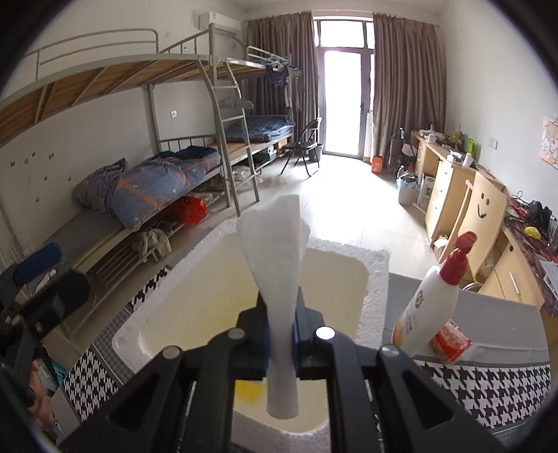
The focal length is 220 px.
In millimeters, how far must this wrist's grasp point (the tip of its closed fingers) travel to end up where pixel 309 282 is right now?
75

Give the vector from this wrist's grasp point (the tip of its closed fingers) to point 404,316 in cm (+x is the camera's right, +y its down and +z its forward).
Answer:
(16.4, 6.8, 10.4)

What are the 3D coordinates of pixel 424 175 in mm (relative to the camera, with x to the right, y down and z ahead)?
(1643, -707, 1932)

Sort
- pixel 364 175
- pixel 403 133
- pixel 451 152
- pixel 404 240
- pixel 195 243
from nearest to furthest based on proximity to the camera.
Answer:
pixel 195 243 → pixel 451 152 → pixel 404 240 → pixel 403 133 → pixel 364 175

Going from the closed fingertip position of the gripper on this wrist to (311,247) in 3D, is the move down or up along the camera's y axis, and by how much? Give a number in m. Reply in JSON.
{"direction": "up", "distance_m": 0.028}

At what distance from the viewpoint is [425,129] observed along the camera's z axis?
2455mm

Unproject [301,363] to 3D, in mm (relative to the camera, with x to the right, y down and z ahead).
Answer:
(8, 48, 71)

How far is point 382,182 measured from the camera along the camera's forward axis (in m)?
2.596

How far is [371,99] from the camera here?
2707 millimetres

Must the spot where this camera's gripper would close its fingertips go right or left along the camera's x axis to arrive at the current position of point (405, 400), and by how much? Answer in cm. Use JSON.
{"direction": "right", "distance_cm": 3.7}

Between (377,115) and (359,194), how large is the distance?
5.179ft

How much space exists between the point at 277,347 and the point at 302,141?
3.134 m

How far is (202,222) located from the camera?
6.210 feet

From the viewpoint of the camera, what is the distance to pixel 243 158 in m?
2.145

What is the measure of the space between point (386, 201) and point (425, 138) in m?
1.000

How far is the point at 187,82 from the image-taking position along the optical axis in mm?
2094

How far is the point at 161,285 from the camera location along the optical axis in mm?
158

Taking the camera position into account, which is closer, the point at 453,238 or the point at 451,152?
the point at 453,238

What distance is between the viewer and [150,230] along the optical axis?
145.6cm

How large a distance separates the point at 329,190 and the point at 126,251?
2169mm

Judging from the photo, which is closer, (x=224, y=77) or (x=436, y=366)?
(x=436, y=366)

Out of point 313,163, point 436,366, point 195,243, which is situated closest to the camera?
point 436,366

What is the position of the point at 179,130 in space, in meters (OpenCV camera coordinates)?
(-1.295, -1.386, 2.304)

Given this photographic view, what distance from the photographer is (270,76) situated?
2.129 metres

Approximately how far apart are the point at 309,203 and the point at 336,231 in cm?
50.7

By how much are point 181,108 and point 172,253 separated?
1.973 metres

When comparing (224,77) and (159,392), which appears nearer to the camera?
(159,392)
